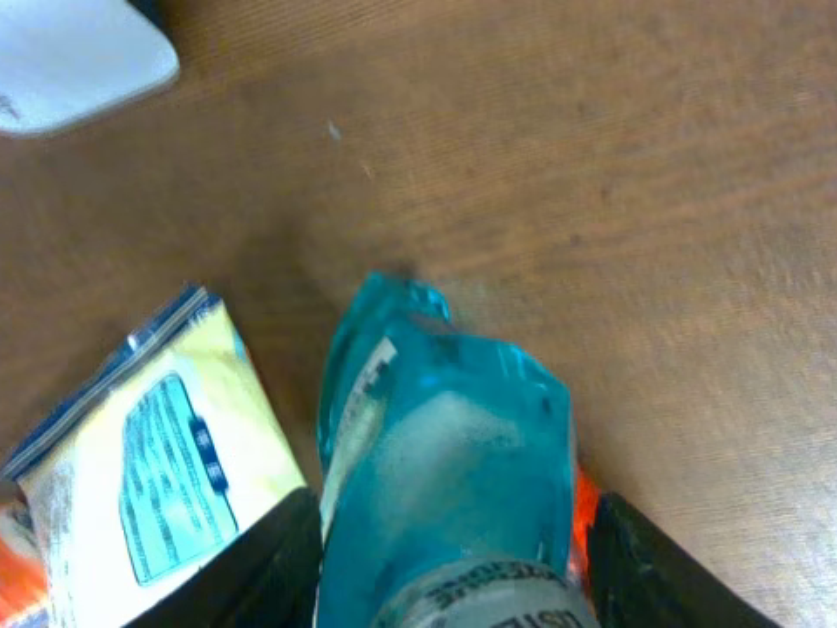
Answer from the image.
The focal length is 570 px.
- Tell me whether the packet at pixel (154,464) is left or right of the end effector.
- Left
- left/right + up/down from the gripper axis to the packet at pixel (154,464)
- Left 3.8 inches, down 1.9 inches
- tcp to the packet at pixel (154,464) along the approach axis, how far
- 2.7 inches
